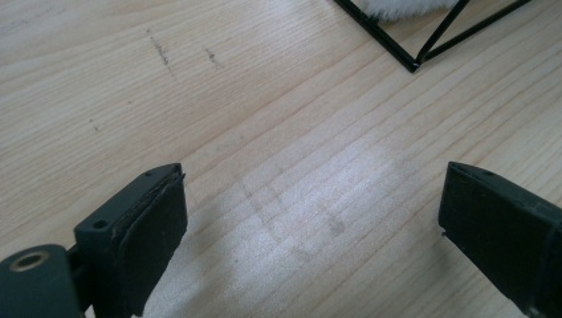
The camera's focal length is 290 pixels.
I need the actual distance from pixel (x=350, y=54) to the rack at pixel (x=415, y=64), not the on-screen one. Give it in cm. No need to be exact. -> 3
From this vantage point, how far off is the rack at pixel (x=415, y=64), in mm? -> 134
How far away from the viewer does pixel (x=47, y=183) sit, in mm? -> 124
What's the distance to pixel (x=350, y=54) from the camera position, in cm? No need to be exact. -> 14
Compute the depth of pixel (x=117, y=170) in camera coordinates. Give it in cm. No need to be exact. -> 13
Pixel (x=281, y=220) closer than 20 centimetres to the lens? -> Yes.
